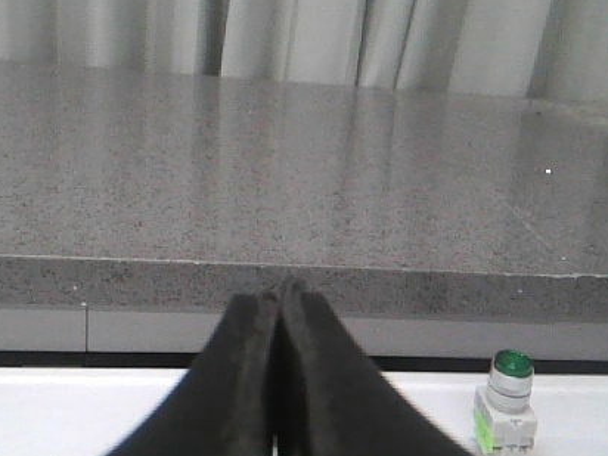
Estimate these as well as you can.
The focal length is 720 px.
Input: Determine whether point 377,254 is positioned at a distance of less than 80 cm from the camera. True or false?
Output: true
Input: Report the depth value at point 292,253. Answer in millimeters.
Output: Estimated at 557 mm.
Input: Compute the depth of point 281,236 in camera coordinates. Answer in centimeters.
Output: About 58.3 cm.
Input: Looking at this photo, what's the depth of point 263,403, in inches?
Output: Looks like 3.6 in.
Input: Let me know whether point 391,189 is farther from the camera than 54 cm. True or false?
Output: true
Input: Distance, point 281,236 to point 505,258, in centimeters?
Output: ~18.0 cm
